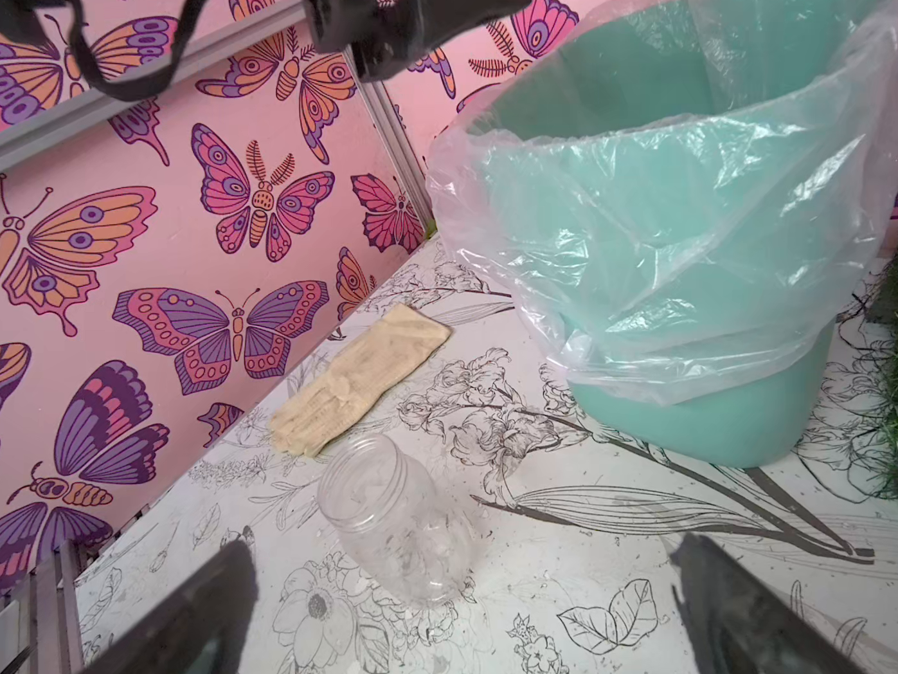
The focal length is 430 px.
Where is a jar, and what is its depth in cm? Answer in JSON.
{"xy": [405, 530], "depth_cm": 29.0}
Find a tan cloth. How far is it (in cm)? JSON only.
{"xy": [396, 345], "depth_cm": 59.8}
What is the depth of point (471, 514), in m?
0.381
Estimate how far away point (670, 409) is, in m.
0.299
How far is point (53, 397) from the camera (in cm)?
54.3
